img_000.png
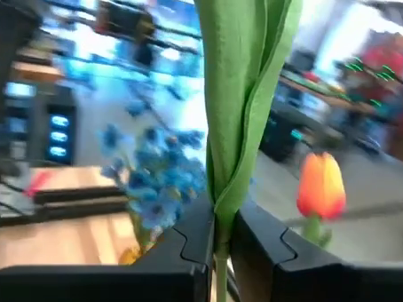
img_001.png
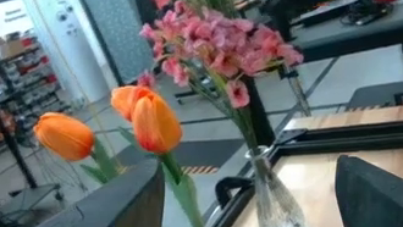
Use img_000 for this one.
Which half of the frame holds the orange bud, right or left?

right

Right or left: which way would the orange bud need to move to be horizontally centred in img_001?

right

